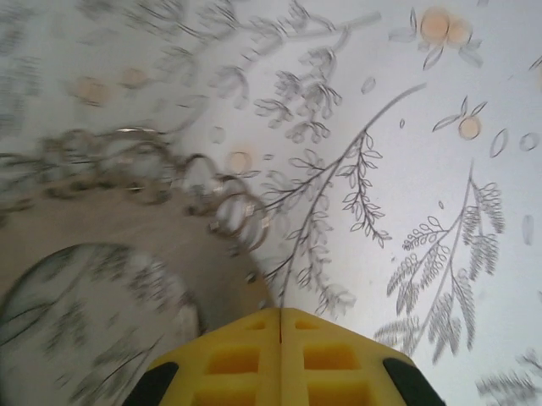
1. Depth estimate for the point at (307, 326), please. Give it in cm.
8.0 centimetres, roughly.
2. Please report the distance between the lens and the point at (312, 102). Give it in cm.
Roughly 12.8 centimetres from the viewpoint.
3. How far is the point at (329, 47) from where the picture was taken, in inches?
Somewhere near 5.1 inches.
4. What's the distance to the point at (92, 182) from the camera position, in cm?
12.9 centimetres or so.
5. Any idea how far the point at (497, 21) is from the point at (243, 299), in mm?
approx 145 millimetres
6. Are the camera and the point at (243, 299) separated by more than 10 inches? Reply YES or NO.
NO.
